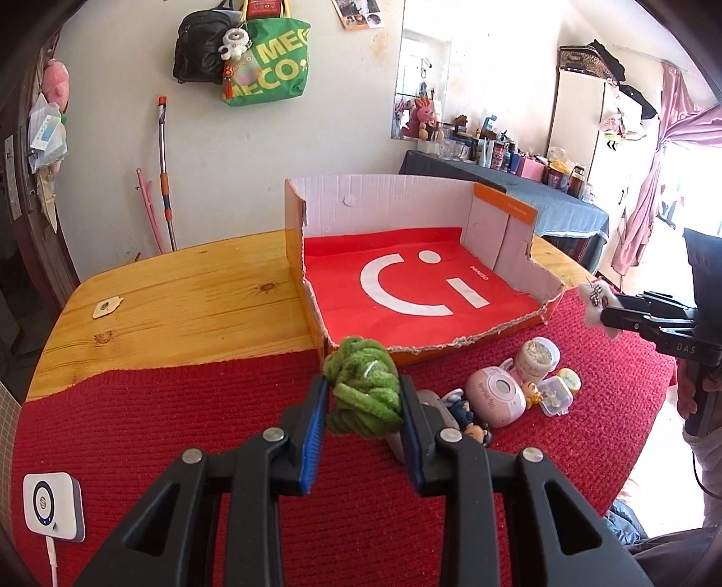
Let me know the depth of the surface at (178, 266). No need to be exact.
Approx. 31 centimetres
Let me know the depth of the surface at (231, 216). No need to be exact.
Approx. 101 centimetres
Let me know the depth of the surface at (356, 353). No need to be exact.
Approx. 11 centimetres
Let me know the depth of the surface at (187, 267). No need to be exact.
Approx. 31 centimetres
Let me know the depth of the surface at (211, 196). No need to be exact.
Approx. 92 centimetres
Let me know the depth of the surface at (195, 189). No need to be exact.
Approx. 87 centimetres
